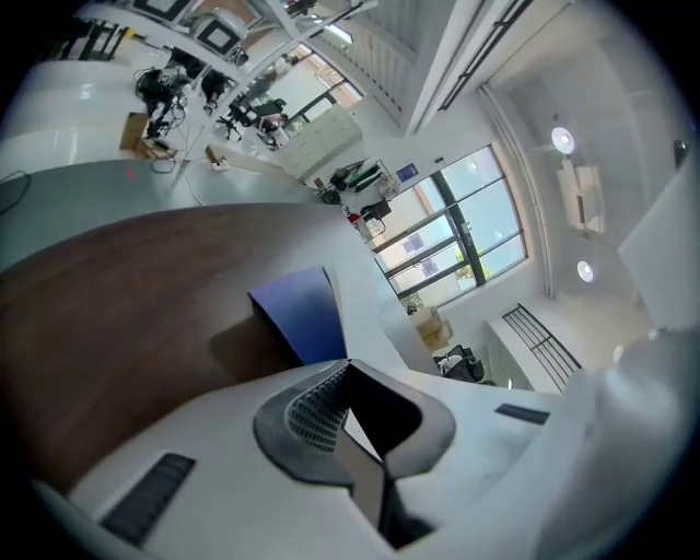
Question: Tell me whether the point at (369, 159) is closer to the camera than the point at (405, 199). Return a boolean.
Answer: true

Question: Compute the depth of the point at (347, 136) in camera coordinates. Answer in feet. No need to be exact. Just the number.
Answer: 9

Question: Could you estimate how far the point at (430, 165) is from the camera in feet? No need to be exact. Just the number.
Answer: 10

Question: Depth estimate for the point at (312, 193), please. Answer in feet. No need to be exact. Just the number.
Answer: 11

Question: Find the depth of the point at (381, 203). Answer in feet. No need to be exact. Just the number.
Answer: 11

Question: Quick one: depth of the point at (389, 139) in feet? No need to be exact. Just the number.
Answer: 10

